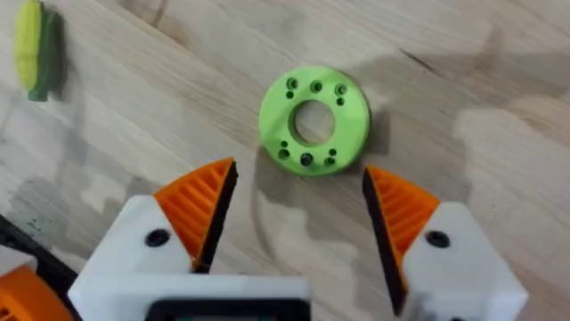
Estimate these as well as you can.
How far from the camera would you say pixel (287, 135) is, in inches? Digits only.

10.3

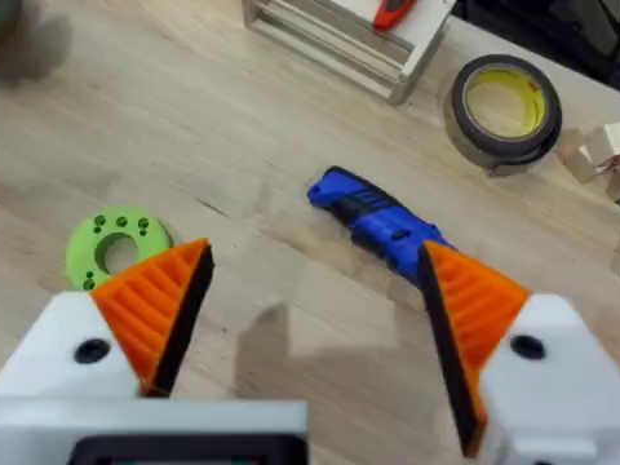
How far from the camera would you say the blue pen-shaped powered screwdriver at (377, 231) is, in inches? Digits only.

16.3

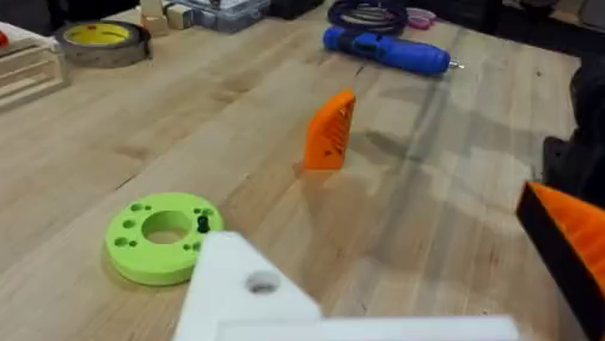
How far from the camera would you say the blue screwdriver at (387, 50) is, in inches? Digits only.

26.6

